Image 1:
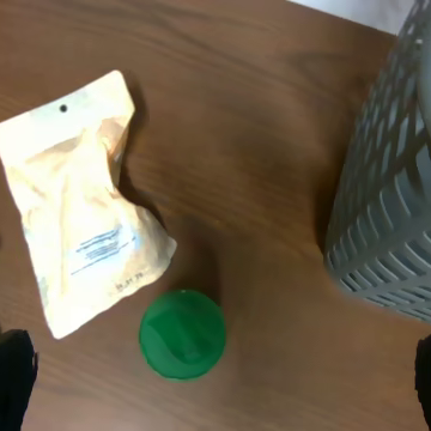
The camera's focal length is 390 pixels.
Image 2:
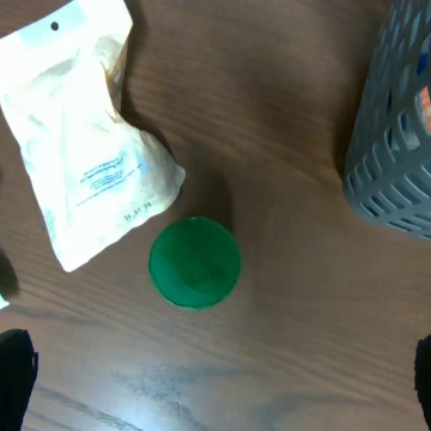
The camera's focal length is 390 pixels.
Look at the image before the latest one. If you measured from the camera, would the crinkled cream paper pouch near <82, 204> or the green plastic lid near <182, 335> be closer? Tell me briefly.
Looks like the green plastic lid.
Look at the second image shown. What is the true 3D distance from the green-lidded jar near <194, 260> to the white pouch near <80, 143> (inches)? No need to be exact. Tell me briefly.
Close to 6 in.
